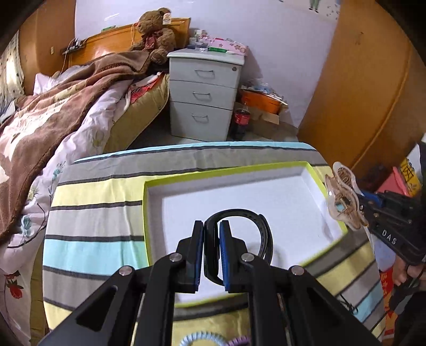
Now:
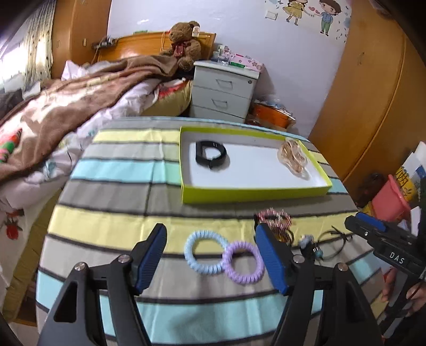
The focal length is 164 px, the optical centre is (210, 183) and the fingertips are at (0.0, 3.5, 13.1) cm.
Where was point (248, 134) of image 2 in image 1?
[238, 172]
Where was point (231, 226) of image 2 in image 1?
[225, 319]
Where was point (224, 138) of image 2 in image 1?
[206, 183]
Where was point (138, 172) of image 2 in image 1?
[105, 258]
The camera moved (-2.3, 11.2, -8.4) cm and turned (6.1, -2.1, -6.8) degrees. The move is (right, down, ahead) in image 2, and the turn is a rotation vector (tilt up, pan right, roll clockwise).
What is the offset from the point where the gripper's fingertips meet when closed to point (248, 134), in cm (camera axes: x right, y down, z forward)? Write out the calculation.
Same point in image 1: (238, 172)
Lens distortion: small
Corrected for the turn = (238, 172) rotated by (-6.1, 2.1, 6.8) degrees = (244, 193)
Shift in y = 193 - 134 = 59 px
Pixels from centre = 193 - 183 = 10 px
Depth = (focal length * move down - pixels from centre * move ahead) / shift = (164 * 11.2 - 10 * (-8.4)) / 59 = (1836.8 - (-84)) / 59 = 1920.8 / 59 = 32.6 cm
Right of the camera ~ 7.9 cm
Down from the camera ~ -10.1 cm
From the fingertips = (right, down, depth) - fingertips = (7.9, -10.1, 32.6) - (0.0, 3.5, 13.1) = (7.9, -13.6, 19.5) cm
Between the fingers? no
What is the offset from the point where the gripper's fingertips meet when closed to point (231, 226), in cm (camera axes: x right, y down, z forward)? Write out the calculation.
Same point in image 1: (225, 319)
Lens distortion: too large to triangulate
Estimated depth ~ 20.1 cm
Right of the camera = (x - centre x) * depth / focal length = (231 - 210) * 20.1 / 164 = 2.6 cm
Down from the camera = (y - centre y) * depth / focal length = (226 - 183) * 20.1 / 164 = 5.3 cm
From the fingertips = (right, down, depth) - fingertips = (2.6, 5.3, 20.1) - (0.0, 3.5, 13.1) = (2.6, 1.8, 7.0) cm
Between the fingers? no
